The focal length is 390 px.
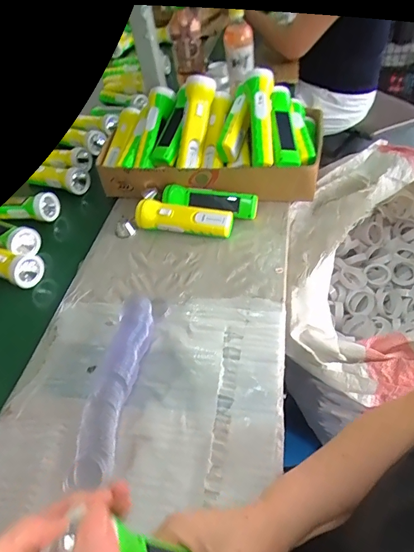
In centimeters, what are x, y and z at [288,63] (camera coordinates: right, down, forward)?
(16.0, -41.4, 75.2)

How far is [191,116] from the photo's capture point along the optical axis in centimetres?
56.4

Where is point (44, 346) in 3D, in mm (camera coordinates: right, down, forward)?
(-218, 95, 516)

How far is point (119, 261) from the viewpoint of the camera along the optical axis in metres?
0.598

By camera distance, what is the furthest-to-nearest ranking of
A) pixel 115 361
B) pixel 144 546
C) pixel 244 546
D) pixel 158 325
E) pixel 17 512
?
pixel 158 325 > pixel 115 361 > pixel 17 512 > pixel 244 546 > pixel 144 546

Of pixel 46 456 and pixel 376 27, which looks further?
pixel 376 27

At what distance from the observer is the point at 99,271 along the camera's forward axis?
58.9 centimetres

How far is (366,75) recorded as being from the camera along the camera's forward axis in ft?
2.427

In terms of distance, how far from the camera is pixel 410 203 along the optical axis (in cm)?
73.5

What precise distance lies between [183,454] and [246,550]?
0.492 feet

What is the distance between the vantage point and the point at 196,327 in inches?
20.18

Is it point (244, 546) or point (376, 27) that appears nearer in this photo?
point (244, 546)

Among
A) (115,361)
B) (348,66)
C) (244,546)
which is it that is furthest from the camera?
(348,66)

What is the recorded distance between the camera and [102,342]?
507 mm

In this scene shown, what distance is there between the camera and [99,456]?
1.345ft

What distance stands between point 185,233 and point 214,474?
0.350 metres

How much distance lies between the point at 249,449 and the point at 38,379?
0.890ft

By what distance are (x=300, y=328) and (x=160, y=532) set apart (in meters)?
0.357

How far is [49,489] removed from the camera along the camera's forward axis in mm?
395

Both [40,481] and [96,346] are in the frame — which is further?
[96,346]

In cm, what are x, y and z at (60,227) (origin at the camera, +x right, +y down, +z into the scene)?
(-26.4, -8.7, 69.3)

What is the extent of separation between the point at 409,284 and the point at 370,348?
11.26 inches

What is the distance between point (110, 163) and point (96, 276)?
18.5 centimetres
